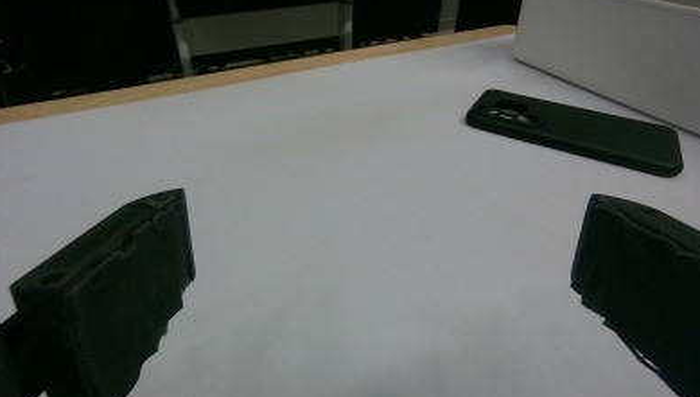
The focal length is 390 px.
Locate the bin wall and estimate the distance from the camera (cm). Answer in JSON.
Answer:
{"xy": [621, 45], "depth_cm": 36.7}

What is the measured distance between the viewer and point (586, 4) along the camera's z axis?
0.385m

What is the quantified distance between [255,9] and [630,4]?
5.177ft

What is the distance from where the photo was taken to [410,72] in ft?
1.476

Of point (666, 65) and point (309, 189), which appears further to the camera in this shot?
point (666, 65)

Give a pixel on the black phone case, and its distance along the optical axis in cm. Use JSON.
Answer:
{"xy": [575, 132], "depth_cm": 32.2}

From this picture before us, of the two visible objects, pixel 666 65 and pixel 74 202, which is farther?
pixel 666 65

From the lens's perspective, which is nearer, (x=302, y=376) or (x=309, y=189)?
(x=302, y=376)

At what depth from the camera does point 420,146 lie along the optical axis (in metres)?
0.318

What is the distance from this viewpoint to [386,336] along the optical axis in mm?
181

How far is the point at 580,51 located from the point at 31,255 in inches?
19.53

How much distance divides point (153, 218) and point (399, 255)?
0.164m

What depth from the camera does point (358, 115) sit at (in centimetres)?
35.8

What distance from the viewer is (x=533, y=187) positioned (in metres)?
0.275

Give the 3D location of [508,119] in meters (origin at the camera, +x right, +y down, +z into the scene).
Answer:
(0.137, -0.068, 0.335)

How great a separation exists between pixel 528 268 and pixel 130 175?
26.9 cm

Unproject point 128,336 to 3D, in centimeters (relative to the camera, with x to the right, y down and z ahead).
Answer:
(-3.8, 2.4, 6.7)

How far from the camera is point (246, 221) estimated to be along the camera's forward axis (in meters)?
0.240

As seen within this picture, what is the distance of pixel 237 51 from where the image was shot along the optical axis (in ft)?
5.534
